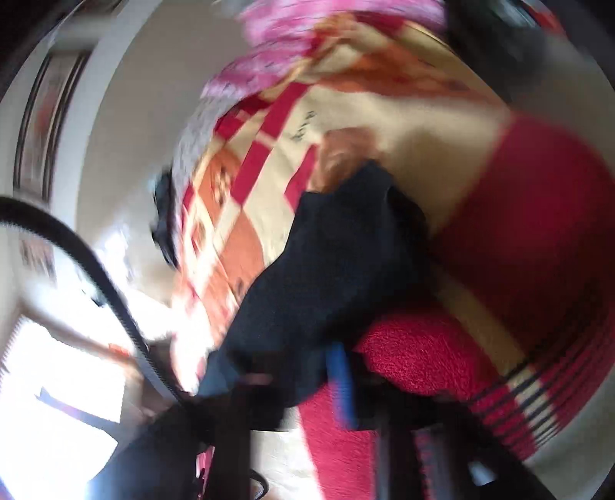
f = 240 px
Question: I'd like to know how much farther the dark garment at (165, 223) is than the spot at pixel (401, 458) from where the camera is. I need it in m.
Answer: 1.070

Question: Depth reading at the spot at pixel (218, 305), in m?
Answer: 0.332

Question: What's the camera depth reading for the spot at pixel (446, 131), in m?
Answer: 0.092

